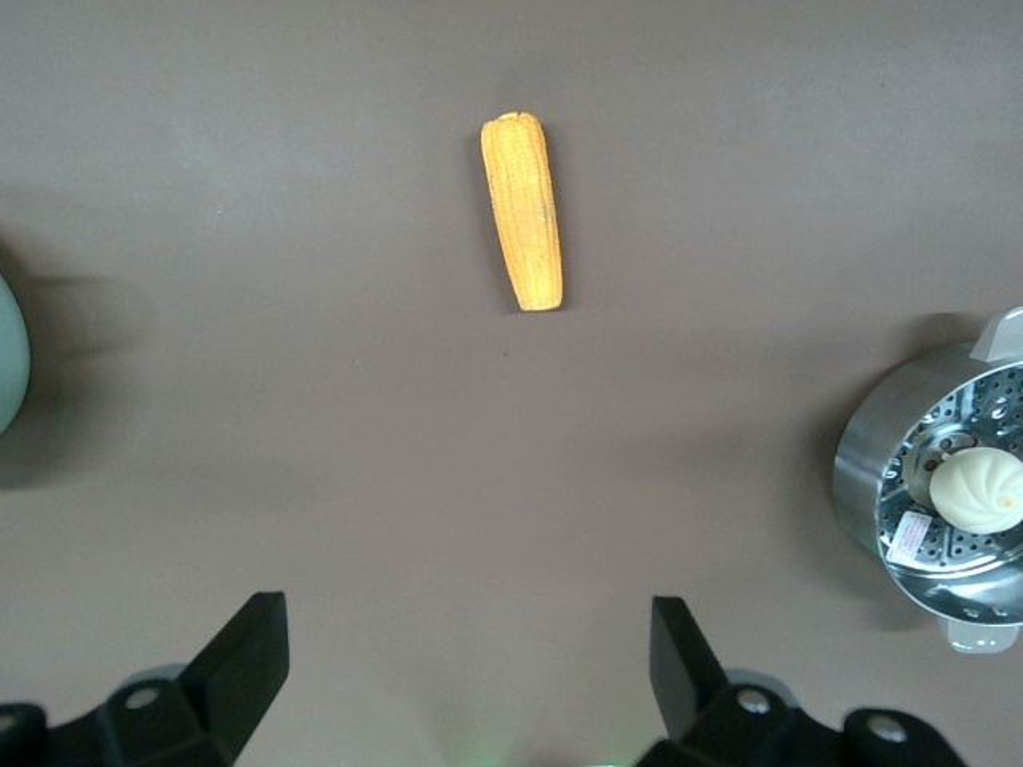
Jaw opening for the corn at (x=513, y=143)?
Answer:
4.8 centimetres
